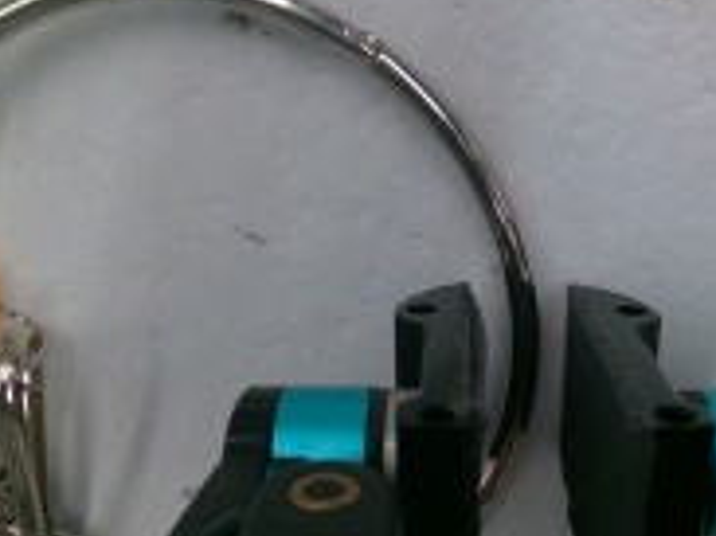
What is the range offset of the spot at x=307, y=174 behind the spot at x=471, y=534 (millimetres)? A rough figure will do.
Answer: 38 millimeters
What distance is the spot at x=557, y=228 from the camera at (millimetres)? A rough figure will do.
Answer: 104 millimeters
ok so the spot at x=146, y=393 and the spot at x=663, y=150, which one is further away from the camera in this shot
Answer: The spot at x=146, y=393
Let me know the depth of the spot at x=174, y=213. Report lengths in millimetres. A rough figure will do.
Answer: 114 millimeters
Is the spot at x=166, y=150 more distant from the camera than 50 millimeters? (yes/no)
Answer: Yes
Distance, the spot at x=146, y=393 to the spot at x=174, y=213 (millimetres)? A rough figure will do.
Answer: 26 millimeters
